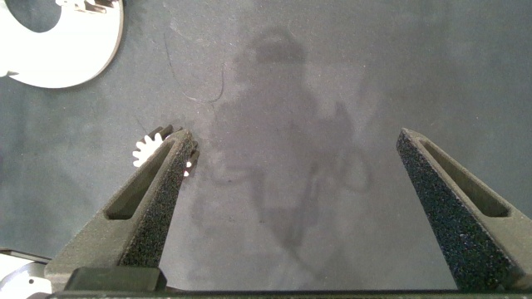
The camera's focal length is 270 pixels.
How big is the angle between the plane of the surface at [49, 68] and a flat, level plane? roughly 3°
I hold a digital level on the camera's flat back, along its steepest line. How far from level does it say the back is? roughly 19°
